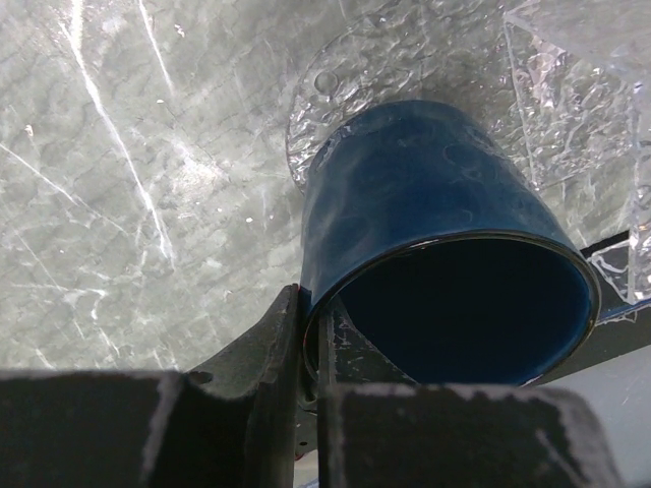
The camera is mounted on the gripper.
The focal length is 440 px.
Input: So how far away from us is the spot at x=123, y=125 in this picture? I need it in meters. Digits only.
Output: 0.185
Input: Which one is less deep in the scene, the spot at x=225, y=180 or the spot at x=116, y=26?
Output: spot at x=116, y=26
Input: Looking at this photo, what's the depth of the spot at x=585, y=264? I need it in meters. Digits only.
Output: 0.114
Input: what is distance of the spot at x=91, y=186 to the camera
I need it in meters. Digits only.
Output: 0.201
Input: Guess how far the spot at x=454, y=290 is from the lens. I need it in meters. Digits only.
Output: 0.179
Input: Estimate depth: the spot at x=567, y=66. I need it in meters. Digits only.
Output: 0.189
